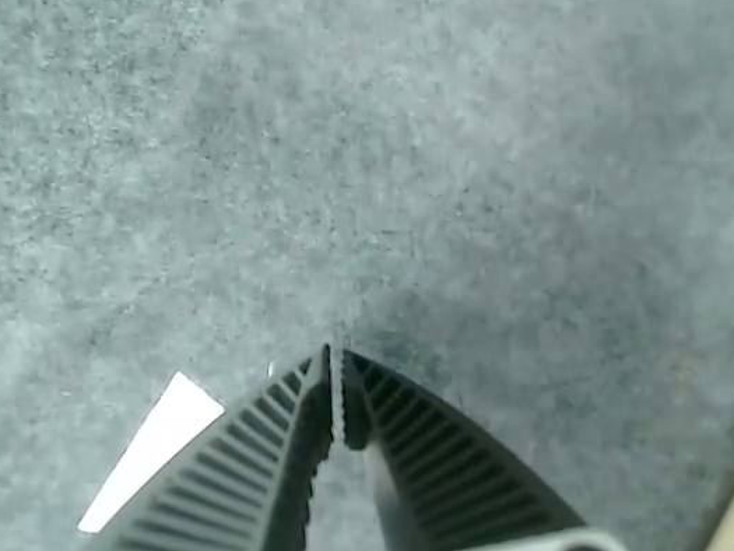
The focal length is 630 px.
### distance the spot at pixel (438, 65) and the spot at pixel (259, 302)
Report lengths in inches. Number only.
3

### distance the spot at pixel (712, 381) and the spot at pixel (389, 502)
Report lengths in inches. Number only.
4

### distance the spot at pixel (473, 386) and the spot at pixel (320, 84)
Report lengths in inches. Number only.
3

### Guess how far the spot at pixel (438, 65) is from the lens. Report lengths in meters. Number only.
0.15

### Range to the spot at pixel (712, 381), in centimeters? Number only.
15

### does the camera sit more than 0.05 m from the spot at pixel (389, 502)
yes

